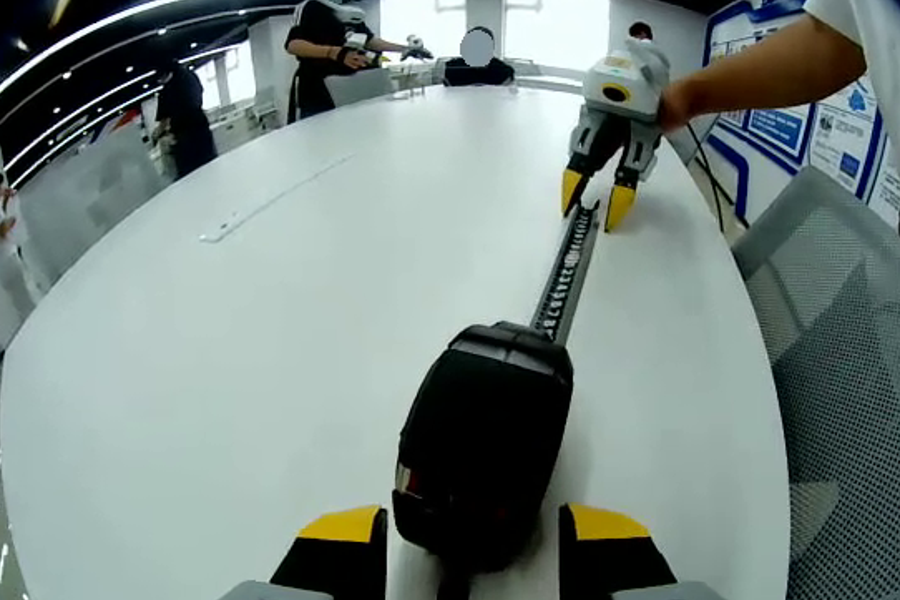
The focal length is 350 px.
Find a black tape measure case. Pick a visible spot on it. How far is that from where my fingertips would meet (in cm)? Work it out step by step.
Where the fingertips would meet: at (498, 512), depth ≈ 11.6 cm
Black tape measure case: at (482, 434), depth ≈ 8.7 cm
Forward = object depth - fingertip depth = 8.7 - 11.6 = -2.9 cm
Right of the fingertips ≈ -0.5 cm
Down from the fingertips ≈ -3.7 cm
Distance = √(forward² + right² + down²) = √((-2.9)² + (-0.5)² + (-3.7)²) = 4.7 cm
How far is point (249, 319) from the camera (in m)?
0.23
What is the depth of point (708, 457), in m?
0.16
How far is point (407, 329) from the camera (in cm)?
22.2
